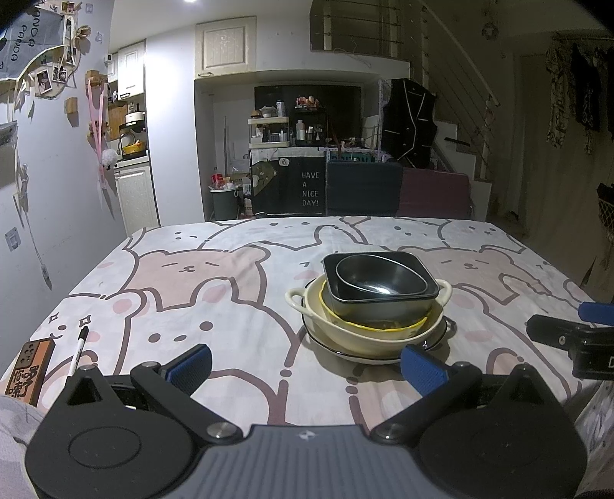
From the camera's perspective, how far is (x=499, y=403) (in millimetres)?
61

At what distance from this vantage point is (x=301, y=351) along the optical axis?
0.366m

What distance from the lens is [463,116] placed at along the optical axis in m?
1.896

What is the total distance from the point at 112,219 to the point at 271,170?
142.8 centimetres

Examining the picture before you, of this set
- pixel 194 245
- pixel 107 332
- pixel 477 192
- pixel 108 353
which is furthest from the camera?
pixel 477 192

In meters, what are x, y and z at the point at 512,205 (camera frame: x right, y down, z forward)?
(2.413, -0.866, 2.649)

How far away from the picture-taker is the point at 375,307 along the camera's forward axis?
1.023 feet

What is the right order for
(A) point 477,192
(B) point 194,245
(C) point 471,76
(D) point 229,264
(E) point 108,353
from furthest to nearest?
(A) point 477,192
(C) point 471,76
(B) point 194,245
(D) point 229,264
(E) point 108,353

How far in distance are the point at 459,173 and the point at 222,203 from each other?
2.006 meters

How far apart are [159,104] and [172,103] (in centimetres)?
11.3

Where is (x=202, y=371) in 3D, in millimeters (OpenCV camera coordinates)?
(-49, 44, 126)

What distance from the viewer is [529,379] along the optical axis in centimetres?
7.0

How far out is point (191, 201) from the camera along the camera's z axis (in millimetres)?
2175

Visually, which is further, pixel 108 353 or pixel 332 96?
pixel 332 96

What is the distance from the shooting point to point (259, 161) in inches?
85.19

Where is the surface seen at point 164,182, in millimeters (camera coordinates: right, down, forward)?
(-1169, -800, 2069)

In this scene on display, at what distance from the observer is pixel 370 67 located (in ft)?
5.538

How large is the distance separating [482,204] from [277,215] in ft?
6.373

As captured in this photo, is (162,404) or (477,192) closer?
(162,404)

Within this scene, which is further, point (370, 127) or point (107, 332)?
point (370, 127)

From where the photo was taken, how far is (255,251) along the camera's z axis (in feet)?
2.088

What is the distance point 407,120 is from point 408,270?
6.771ft

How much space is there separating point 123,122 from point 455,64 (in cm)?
298.5
